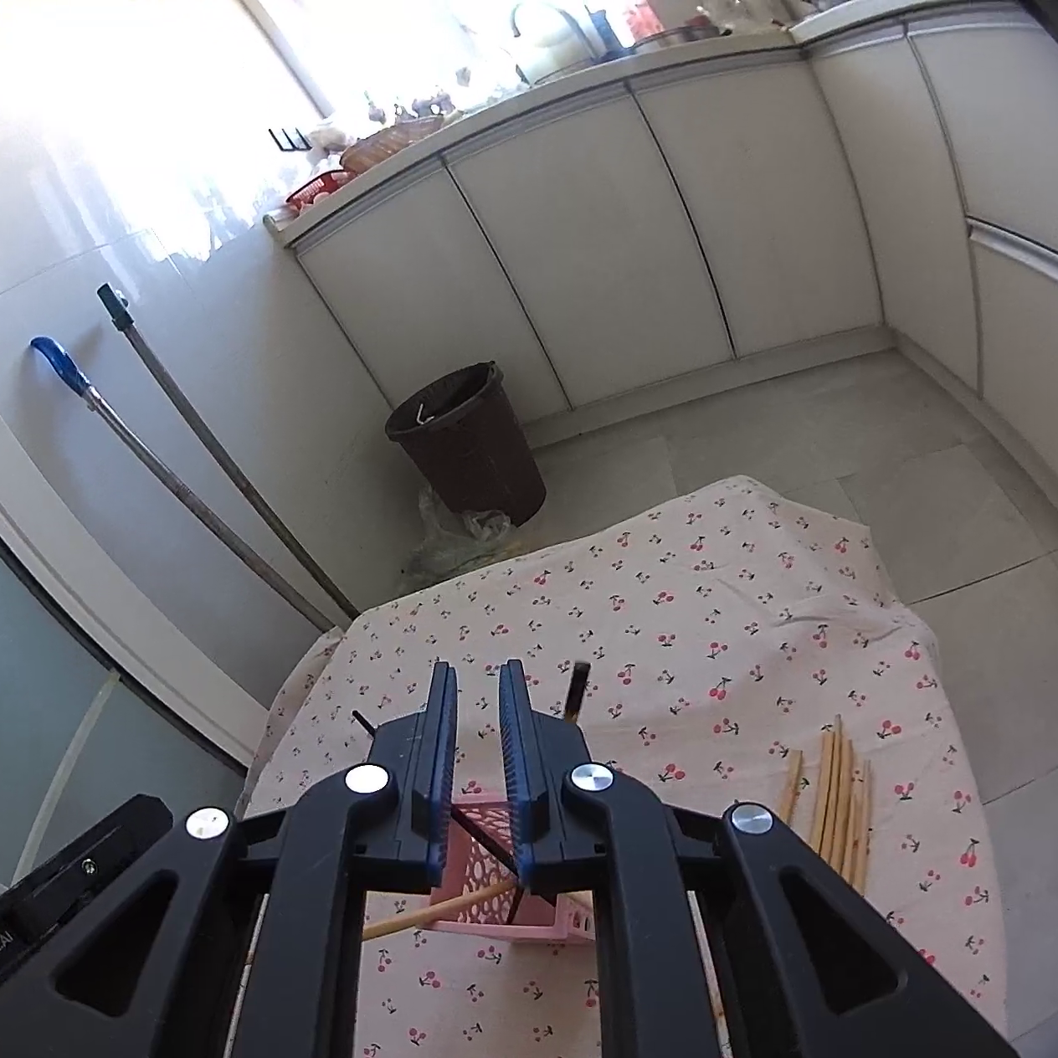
Distance, the basket at pixel (566, 923) to the cherry-print cloth at pixel (733, 618)?
(1) 0.150 m (2) 0.050 m (3) 0.259 m (4) 0.087 m
(3) 0.259 m
Tell me the width of the dark bin in the real world.
(1) 0.211 m (2) 0.101 m (3) 0.049 m (4) 0.440 m
(1) 0.211 m
Find the depth of the dark bin.
(1) 0.497 m (2) 0.939 m (3) 1.773 m
(2) 0.939 m
Please identify which of the cherry-print cloth and the basket at pixel (566, 923) is nearest the camera.
(1) the basket (2) the cherry-print cloth
(1) the basket
